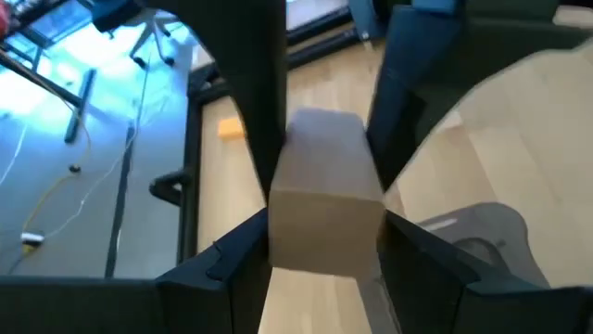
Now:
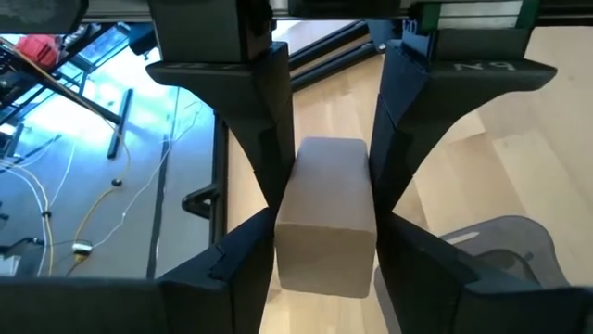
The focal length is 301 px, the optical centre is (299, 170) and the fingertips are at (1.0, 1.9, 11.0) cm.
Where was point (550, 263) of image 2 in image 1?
[522, 250]
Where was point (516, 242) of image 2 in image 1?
[491, 230]
